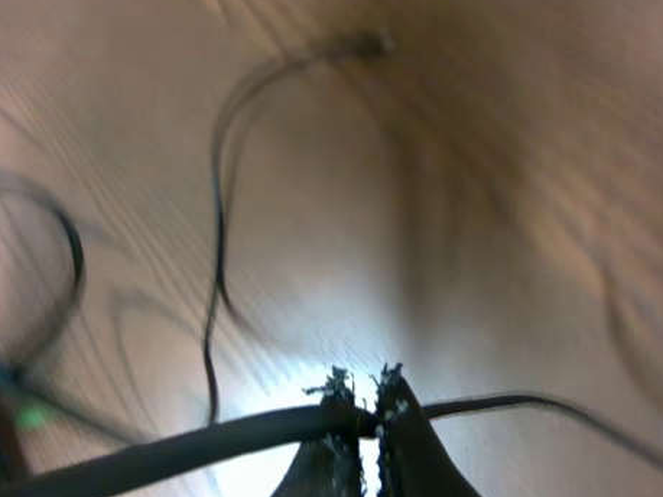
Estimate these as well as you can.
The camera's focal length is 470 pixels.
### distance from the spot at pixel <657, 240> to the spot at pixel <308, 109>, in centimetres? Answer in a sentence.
The vector from the spot at pixel <657, 240> to the spot at pixel <308, 109> has a length of 22 cm.

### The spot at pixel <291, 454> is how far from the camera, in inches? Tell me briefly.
The spot at pixel <291, 454> sits 11 in from the camera.

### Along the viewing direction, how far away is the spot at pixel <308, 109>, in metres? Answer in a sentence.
The spot at pixel <308, 109> is at a depth of 0.31 m.

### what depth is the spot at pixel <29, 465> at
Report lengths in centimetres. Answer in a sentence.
The spot at pixel <29, 465> is at a depth of 38 cm.

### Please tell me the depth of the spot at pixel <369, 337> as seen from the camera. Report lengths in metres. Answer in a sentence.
The estimated depth of the spot at pixel <369, 337> from the camera is 0.28 m.

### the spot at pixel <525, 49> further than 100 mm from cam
Yes

